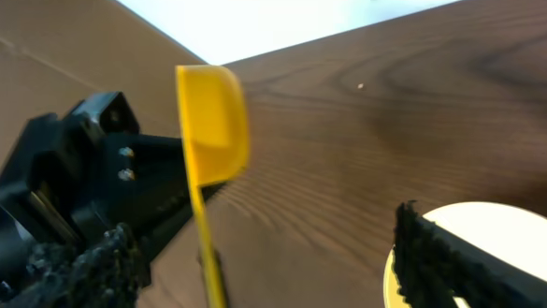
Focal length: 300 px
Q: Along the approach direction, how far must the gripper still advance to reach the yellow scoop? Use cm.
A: 6.5
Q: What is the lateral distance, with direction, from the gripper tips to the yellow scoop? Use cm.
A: left: 2.0
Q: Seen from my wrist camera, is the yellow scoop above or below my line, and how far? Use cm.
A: up: 1.8
